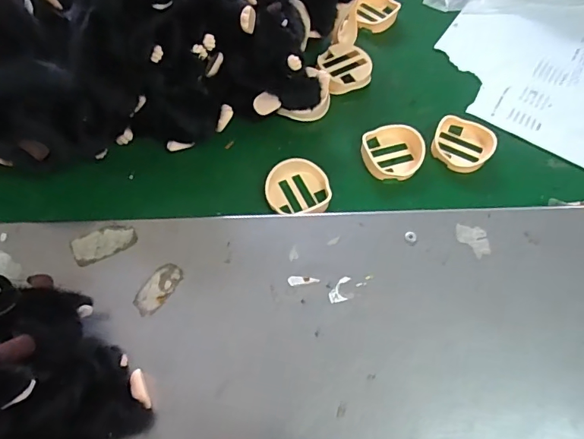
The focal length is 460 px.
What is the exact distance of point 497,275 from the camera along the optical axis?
0.35m

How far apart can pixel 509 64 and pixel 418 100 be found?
0.394 ft

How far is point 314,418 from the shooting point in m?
0.31

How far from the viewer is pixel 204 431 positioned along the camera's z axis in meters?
0.30

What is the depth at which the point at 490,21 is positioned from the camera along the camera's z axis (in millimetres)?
529

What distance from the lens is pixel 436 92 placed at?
479 mm

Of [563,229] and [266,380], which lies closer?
[266,380]

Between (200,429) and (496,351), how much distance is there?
0.21 m

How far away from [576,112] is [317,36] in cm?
27.9

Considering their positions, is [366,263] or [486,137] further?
[486,137]

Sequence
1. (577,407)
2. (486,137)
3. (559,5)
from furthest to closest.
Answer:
(559,5) → (486,137) → (577,407)

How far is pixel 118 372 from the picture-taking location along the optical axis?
0.988ft

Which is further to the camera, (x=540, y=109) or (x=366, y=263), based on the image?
(x=540, y=109)

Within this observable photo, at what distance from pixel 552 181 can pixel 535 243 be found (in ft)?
0.30

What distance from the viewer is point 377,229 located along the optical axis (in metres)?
0.37

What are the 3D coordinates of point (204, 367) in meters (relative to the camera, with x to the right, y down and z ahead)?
(-0.061, 0.104, 0.320)

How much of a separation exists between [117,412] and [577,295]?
33.7 cm

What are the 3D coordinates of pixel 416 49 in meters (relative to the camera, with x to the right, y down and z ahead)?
(0.138, -0.188, 0.505)

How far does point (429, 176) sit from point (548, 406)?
212 mm

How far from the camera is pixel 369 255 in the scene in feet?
1.19

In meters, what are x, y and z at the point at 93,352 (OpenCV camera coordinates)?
(-0.131, 0.087, 0.300)

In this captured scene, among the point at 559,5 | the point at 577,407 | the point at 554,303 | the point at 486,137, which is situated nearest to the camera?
the point at 577,407

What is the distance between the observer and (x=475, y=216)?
1.247 ft
